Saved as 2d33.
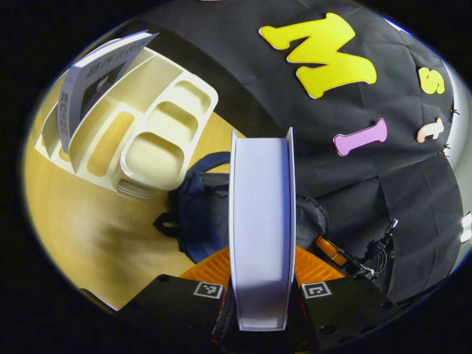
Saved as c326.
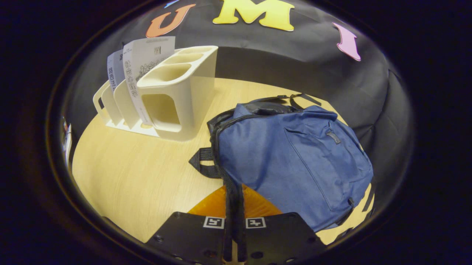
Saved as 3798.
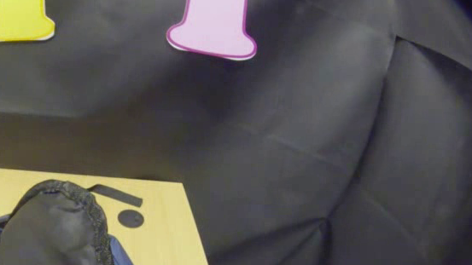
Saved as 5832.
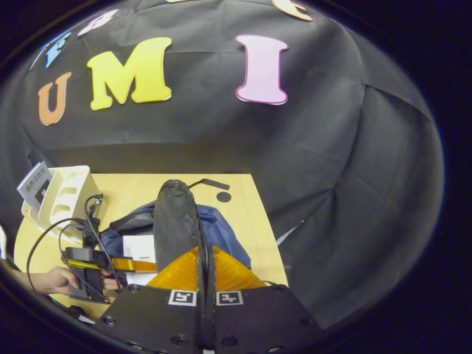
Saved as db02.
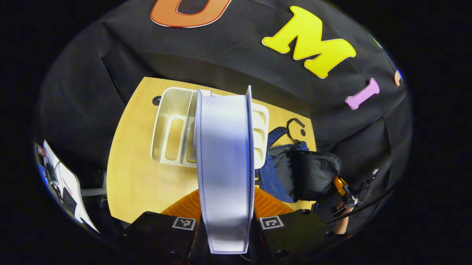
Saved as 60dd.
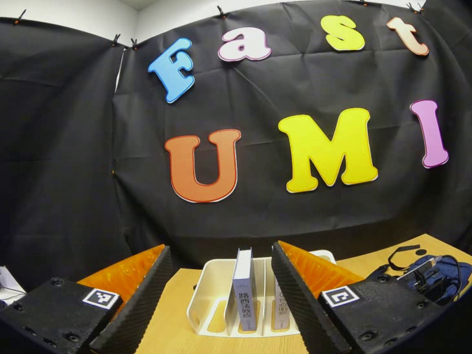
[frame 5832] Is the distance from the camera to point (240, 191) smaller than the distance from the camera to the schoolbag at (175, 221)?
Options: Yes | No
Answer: No
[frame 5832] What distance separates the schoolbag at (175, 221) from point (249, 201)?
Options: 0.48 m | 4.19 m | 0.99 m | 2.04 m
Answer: 0.48 m
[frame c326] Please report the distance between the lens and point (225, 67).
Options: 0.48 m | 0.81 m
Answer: 0.48 m
